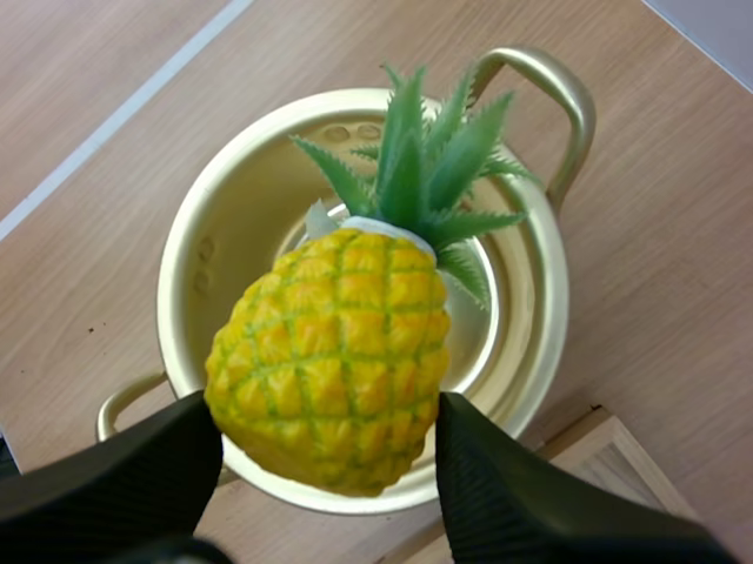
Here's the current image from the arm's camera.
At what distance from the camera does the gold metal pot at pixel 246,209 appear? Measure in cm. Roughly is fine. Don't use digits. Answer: Twenty-two centimetres.
